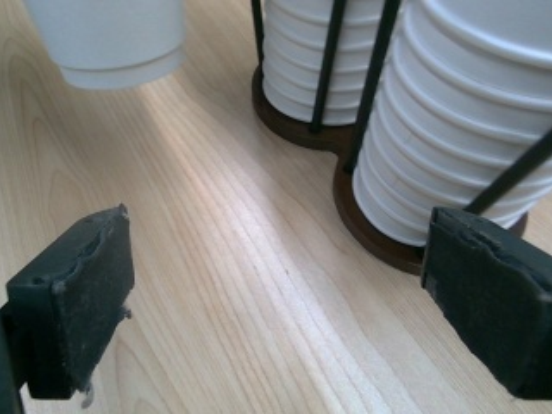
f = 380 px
Measured from the camera, the spot at pixel column 56, row 68 is 29 centimetres away.
Between the spot at pixel column 90, row 287 and the spot at pixel column 9, row 42, the one that lies farther from the camera is the spot at pixel column 9, row 42.
The camera is separated from the spot at pixel column 78, row 59 by 16 centimetres.
The camera sees the spot at pixel column 23, row 287 at a depth of 6 centimetres.
The spot at pixel column 135, row 35 is at a depth of 16 centimetres.
distance from the spot at pixel column 135, row 35 to the spot at pixel column 90, row 287 is roughly 13 centimetres
From where the picture was taken, the spot at pixel column 364, row 263 is about 21 centimetres away.
